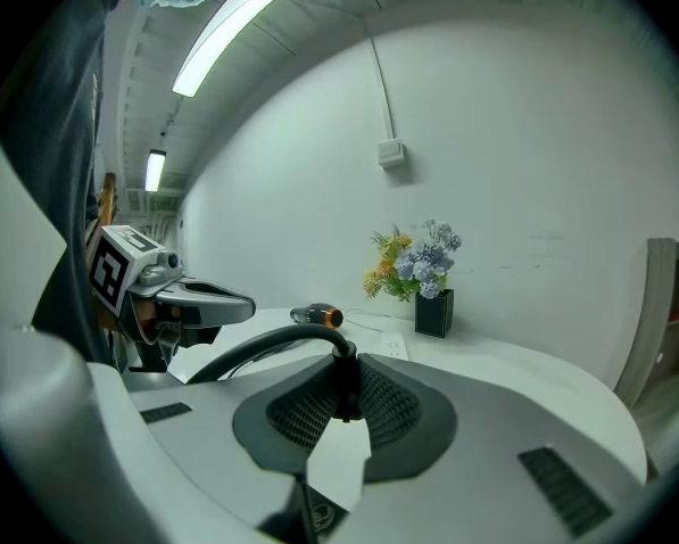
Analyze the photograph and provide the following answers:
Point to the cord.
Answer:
(272, 336)

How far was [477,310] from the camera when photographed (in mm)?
462

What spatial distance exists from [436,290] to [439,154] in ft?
1.584

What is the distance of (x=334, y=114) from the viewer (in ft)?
2.100

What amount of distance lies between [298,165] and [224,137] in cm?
133.9

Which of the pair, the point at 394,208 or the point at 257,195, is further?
the point at 257,195

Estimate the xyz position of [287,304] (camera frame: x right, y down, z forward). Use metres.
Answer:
(-0.289, 0.180, 0.926)

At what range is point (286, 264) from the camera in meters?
0.895

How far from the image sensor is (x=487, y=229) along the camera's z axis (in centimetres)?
42.2

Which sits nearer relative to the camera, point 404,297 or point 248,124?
point 404,297

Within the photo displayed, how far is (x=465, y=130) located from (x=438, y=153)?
5.35 inches

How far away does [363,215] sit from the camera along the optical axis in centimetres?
63.5

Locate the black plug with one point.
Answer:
[347, 389]

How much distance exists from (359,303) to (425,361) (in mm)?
375

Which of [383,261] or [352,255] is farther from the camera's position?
[352,255]

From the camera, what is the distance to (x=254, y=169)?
0.997 meters

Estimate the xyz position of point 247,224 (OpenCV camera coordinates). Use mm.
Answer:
(-627, -316, 1070)

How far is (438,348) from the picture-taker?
1.224 feet

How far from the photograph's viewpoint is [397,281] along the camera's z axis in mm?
436
